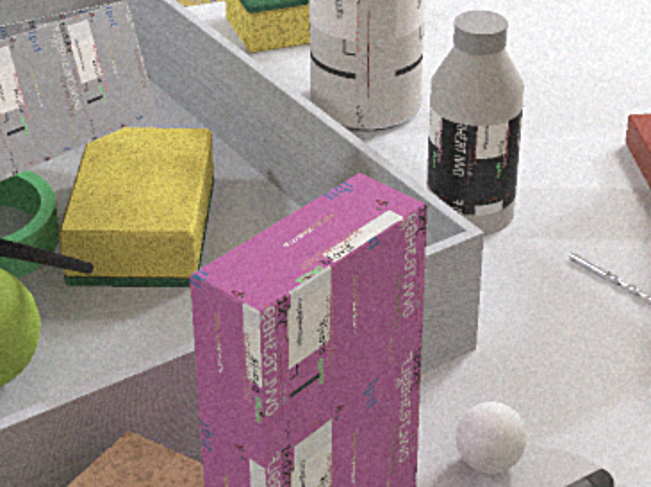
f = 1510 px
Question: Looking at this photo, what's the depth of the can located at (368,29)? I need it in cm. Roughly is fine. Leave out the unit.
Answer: 93

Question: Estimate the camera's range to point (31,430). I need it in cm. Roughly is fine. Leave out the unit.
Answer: 65

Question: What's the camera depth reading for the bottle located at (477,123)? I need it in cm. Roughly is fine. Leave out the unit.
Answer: 84

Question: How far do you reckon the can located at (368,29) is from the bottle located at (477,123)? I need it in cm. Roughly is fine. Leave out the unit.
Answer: 13

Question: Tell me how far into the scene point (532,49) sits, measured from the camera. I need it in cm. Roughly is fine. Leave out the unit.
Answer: 107

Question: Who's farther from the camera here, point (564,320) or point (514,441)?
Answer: point (564,320)

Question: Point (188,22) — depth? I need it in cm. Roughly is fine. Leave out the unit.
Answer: 95

